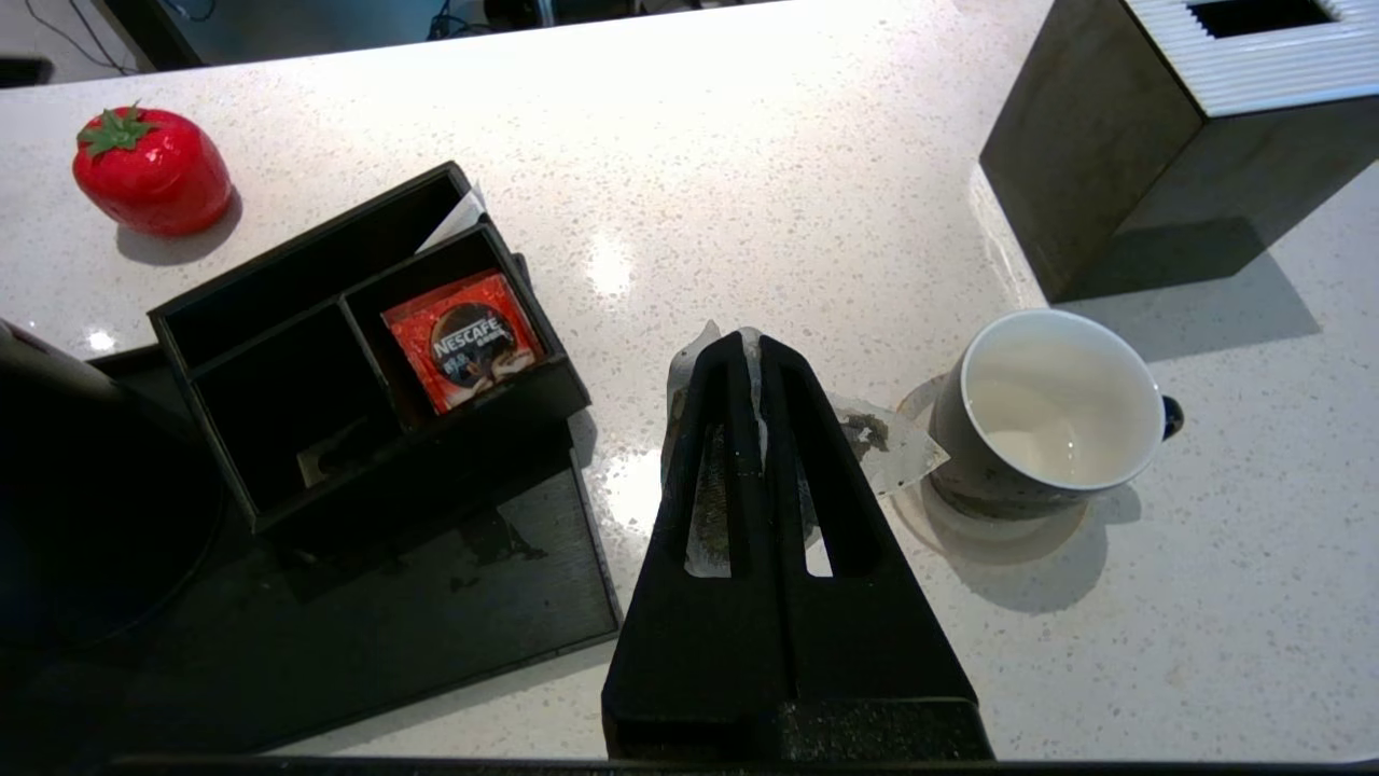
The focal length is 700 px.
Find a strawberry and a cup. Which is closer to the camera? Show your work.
Strawberry: pixel (150, 171), depth ≈ 41.2 cm
Cup: pixel (1050, 415), depth ≈ 34.7 cm
Comparison: 34.7 < 41.2
Answer: cup
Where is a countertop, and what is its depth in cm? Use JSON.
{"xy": [755, 193], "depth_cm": 48.5}
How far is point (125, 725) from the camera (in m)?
0.338
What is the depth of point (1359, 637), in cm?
36.3
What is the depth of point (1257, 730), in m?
0.344
